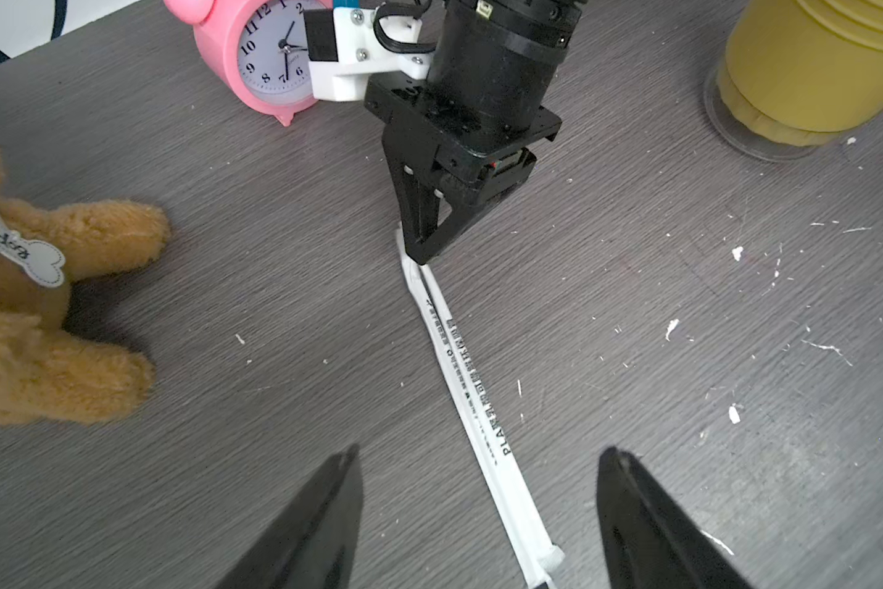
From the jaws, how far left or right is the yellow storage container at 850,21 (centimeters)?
For the yellow storage container at 850,21: 20.3 centimetres right.
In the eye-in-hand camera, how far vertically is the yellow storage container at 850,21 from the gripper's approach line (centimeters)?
Moving 8.7 centimetres up aligns it.
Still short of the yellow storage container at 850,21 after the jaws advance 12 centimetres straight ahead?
yes
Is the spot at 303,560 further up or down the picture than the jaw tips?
In the picture, the spot at 303,560 appears further down.
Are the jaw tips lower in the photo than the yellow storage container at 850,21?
Yes.
